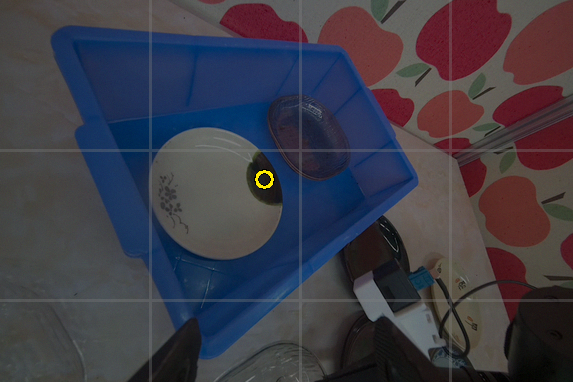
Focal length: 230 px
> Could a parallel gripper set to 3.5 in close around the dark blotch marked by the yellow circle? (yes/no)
yes
